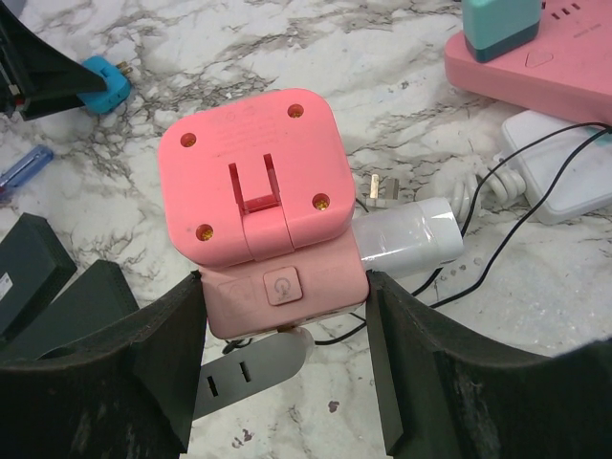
- Is the gap between the camera and the spot at column 228, row 415 smaller than 40 centimetres? (yes/no)
= yes
- Given 5 centimetres, is the spot at column 178, row 146 nearer the camera than that? (yes/no)
= no
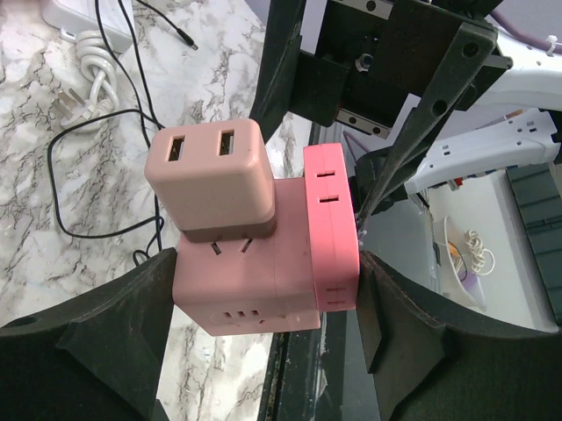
- Is the gap between the camera and the spot at column 369, row 350 smaller than 20 centimetres? (yes/no)
= yes
- Given 33 centimetres, is the spot at column 478, row 48 nearer the camera than that? (yes/no)
= yes
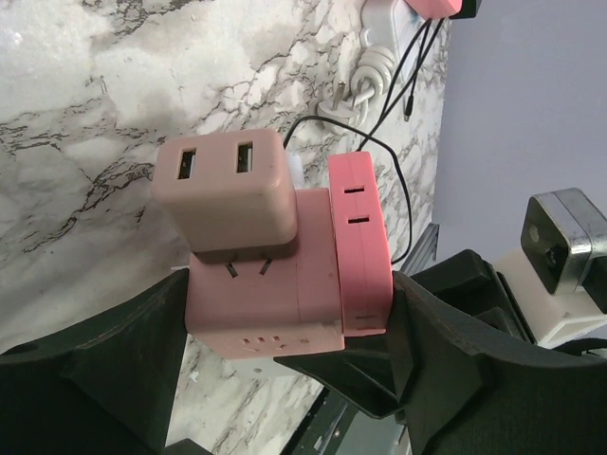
- Is the gap between the camera and the spot at column 478, row 184 smaller than 40 centimetres? (yes/no)
= no
- Given 50 centimetres, is the spot at column 297, row 135 nearer the camera than that? (yes/no)
= yes
